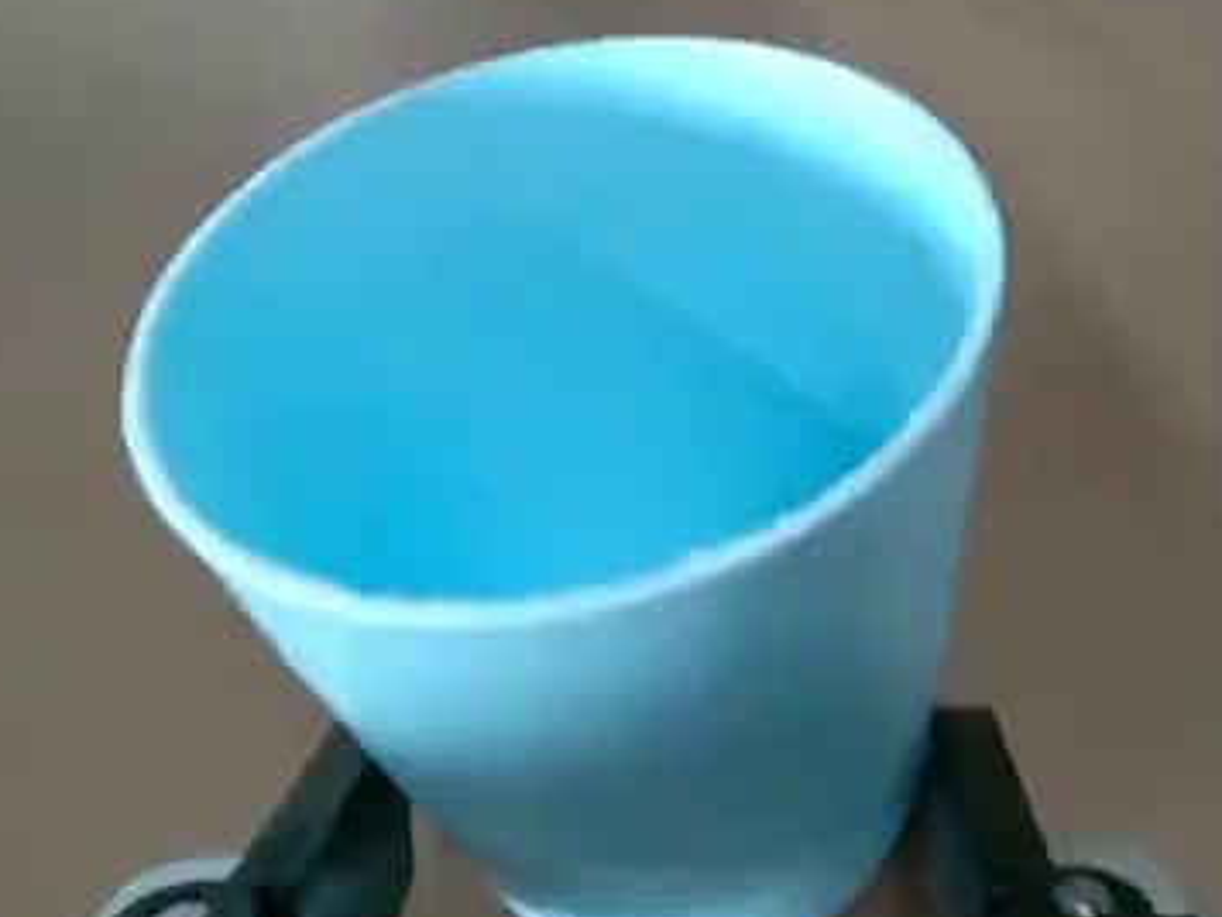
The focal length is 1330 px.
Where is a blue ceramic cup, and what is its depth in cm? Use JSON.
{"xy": [557, 400], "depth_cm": 16.3}
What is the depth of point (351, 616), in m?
0.094
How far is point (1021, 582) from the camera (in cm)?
18.7
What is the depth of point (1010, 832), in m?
0.117
